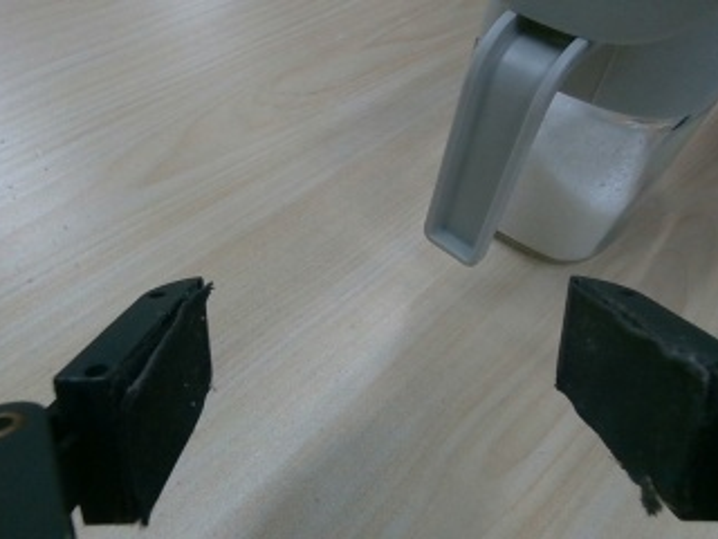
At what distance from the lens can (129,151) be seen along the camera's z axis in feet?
0.72

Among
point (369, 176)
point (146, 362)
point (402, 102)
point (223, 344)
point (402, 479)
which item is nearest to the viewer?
point (146, 362)

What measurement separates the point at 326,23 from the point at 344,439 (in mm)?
259

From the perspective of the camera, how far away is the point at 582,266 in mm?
192

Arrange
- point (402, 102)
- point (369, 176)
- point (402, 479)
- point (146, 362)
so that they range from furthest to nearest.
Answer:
point (402, 102) → point (369, 176) → point (402, 479) → point (146, 362)

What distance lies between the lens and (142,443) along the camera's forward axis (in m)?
0.07

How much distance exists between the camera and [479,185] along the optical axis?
0.474 feet

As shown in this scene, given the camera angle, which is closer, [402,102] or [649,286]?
[649,286]

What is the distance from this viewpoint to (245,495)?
0.14 metres

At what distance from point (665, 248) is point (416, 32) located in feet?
0.64

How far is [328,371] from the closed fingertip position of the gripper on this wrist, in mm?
56

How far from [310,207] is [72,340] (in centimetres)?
10.1

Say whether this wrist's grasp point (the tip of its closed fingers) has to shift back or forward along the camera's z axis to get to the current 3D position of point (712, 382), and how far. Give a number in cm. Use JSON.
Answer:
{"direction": "back", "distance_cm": 5.1}

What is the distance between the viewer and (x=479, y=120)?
134mm

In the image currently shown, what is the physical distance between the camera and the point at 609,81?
13.1 centimetres

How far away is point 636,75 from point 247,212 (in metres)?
0.14

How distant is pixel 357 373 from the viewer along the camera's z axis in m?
0.16

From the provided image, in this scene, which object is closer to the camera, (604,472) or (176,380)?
(176,380)

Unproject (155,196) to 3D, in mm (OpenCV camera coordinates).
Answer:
(-86, -31, 204)

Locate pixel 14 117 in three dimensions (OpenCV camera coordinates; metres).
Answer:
(-0.167, -0.074, 0.231)

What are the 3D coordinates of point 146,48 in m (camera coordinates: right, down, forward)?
(-0.122, -0.127, 0.276)

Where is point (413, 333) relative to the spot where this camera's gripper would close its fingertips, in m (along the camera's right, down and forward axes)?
(0.012, 0.015, 0.056)

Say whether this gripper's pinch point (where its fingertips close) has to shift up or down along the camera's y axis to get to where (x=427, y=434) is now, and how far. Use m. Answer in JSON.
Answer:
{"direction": "down", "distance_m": 0.043}

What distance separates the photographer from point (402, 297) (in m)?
0.18

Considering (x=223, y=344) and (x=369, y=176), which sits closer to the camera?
(x=223, y=344)

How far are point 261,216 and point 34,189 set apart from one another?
0.322 ft

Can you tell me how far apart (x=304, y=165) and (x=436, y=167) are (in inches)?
2.38
